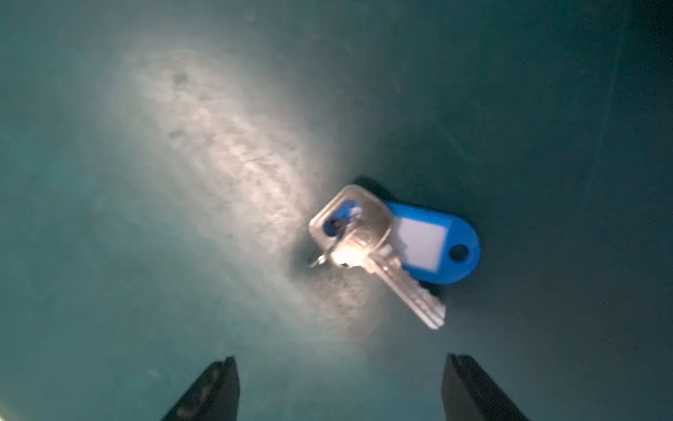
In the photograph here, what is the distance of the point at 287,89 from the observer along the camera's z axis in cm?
10.3

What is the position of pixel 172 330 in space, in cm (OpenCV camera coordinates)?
(-6.7, 4.5, 13.8)

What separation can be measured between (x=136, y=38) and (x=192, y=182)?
46mm

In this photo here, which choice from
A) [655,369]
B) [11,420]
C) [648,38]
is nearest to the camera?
[648,38]

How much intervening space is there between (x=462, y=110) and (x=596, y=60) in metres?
0.03

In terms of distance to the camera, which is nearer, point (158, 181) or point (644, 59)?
point (644, 59)

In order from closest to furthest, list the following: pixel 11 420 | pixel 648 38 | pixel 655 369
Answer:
pixel 648 38 → pixel 655 369 → pixel 11 420

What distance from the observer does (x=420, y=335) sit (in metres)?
0.12

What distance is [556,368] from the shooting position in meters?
0.12

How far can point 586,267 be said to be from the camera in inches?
4.12

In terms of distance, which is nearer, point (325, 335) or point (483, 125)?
point (483, 125)

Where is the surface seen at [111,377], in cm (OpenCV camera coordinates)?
(-10.0, 6.9, 15.2)

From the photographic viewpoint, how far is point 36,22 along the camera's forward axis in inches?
4.29

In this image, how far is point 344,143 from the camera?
10.5cm

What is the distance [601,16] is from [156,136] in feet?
0.44

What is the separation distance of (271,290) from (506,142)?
89 millimetres

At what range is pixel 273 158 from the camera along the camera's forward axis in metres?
0.11

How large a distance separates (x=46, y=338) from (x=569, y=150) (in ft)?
0.70

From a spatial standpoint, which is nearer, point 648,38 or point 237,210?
point 648,38

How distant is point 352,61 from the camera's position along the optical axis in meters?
0.10

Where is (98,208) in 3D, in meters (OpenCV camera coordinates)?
(-0.090, -0.001, 0.127)

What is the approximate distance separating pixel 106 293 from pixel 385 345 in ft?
0.37

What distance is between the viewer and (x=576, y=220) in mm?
101
